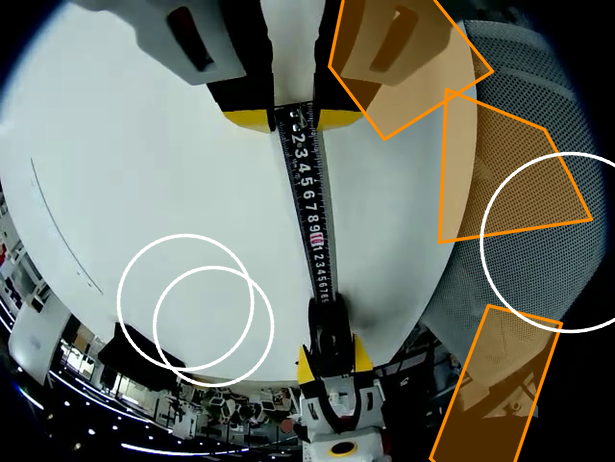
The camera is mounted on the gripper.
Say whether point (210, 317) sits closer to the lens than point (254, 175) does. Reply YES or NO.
NO
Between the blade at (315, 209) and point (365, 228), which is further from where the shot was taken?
point (365, 228)
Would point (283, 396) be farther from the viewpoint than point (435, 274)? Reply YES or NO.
YES
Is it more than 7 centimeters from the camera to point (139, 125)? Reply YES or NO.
YES
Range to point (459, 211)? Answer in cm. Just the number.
16.8
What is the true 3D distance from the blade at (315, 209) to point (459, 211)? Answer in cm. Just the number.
15.9
